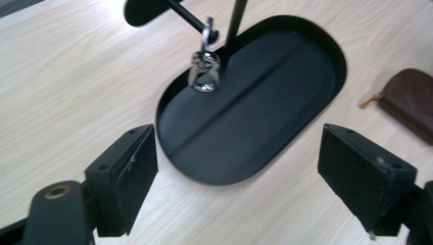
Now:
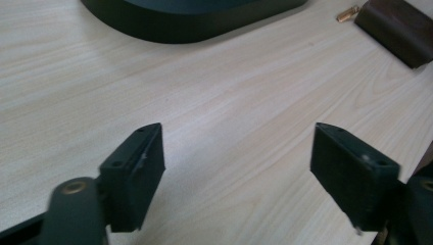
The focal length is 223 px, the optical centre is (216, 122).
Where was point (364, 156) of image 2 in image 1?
on the gripper
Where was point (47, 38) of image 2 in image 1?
[163, 202]
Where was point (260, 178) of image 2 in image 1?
out of view
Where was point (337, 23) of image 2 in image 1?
[361, 111]
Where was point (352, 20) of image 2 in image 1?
[376, 102]
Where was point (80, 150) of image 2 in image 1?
out of view
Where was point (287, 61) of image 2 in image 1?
[317, 173]
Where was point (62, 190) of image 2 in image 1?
on the gripper
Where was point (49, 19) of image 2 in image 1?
[160, 186]
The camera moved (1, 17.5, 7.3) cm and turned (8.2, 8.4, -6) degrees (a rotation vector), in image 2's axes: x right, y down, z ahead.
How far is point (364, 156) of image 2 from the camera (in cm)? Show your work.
Same point in image 1: it moves with the camera, so can't triangulate
Depth by eye ≈ 7.0 cm
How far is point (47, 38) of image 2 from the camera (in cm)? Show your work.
Same point in image 1: (163, 202)
Lens distortion: small
Without the rotation = (163, 202) rotated by (-8.2, -8.4, 6) degrees = (111, 237)
Parallax in y = 237 - 38 = 199 px
Pixels from centre = 237 - 122 = 115 px
Depth = (focal length · move down - pixels from centre · move ahead) / parallax = (223 · 17.5 - 115 · 7.3) / 199 = (3902.5 - 839.5) / 199 = 3063 / 199 = 15.4 cm
